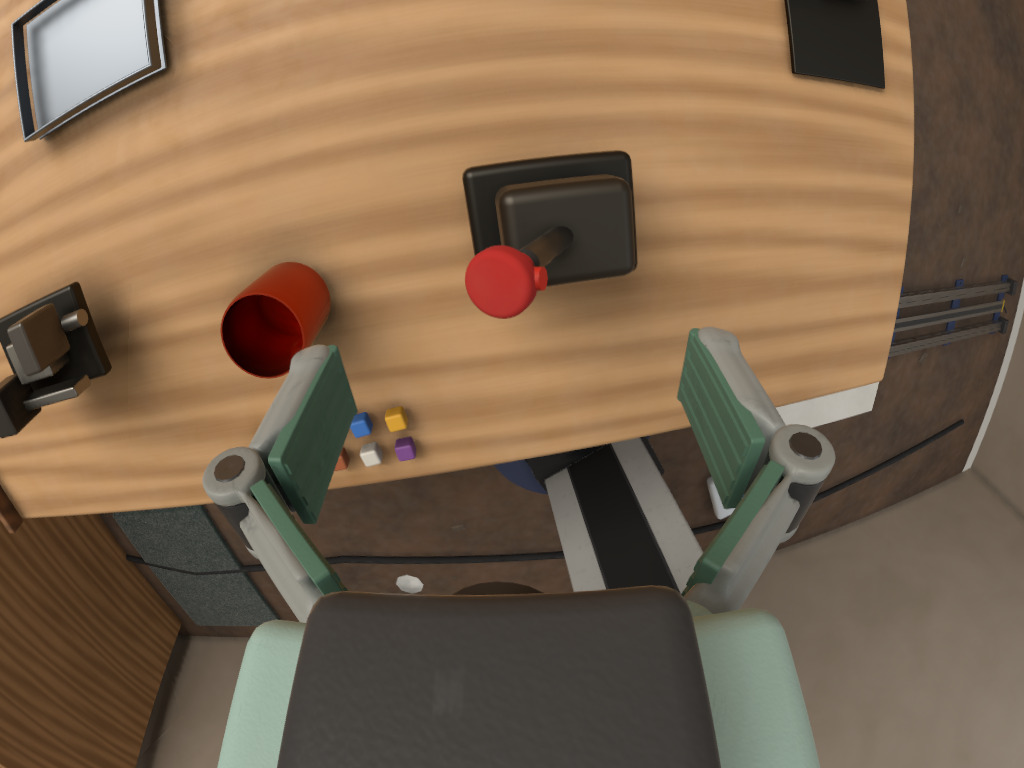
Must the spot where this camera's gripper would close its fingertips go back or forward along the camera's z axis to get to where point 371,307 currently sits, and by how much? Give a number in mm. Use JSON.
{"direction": "forward", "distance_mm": 300}

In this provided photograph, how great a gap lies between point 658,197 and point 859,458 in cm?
200.2

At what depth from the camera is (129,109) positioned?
0.306 m

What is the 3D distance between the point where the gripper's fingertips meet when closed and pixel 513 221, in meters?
0.190

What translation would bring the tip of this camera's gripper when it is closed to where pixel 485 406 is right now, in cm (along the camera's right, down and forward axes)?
(-2.8, 2.7, 36.4)

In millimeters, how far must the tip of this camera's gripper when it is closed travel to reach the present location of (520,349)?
340

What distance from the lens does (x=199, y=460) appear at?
493mm

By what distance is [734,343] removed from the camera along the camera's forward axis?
119mm

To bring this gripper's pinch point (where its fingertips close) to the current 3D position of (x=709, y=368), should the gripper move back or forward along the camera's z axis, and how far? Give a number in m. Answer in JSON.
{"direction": "back", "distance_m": 0.021}

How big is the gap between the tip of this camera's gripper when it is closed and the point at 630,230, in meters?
0.215

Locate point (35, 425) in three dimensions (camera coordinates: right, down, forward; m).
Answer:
(-0.647, 0.056, 0.438)

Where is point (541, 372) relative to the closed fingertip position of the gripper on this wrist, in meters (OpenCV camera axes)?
(0.029, -0.007, 0.353)

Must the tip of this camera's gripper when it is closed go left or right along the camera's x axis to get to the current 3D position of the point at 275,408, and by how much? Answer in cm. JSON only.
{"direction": "left", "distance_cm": 5.8}

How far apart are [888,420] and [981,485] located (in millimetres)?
1224

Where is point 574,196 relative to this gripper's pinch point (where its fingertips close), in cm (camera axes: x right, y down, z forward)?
(3.9, -11.5, 15.9)

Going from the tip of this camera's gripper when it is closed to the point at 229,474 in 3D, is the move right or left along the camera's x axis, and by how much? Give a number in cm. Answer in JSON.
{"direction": "left", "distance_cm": 6.0}

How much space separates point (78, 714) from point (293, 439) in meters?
2.102

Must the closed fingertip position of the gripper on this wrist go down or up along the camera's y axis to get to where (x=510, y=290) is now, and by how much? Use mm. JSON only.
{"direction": "up", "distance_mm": 40}

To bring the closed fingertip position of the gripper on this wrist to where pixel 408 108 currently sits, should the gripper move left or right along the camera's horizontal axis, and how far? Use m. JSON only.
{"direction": "left", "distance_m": 0.087}

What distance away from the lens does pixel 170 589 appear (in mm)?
1657
